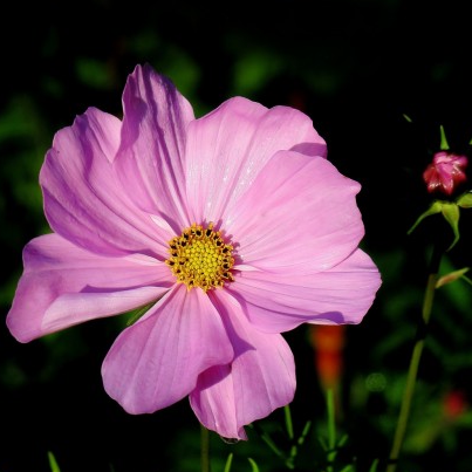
How wide does the hand have to open to take the yellow disc floret at x=202, y=258, in millimeters? I'd put it at 15 millimetres.
I'm wondering whether the pink cosmos flower at x=193, y=248 is less wide than 170 millimetres. Answer yes or no. Yes.
From where this photo was taken, how far away is the yellow disc floret at x=202, y=258, in millimeters? Its depth is about 312 millimetres.
what length is the pink petal at x=155, y=145
Answer in millimeters. Probably 40 millimetres.
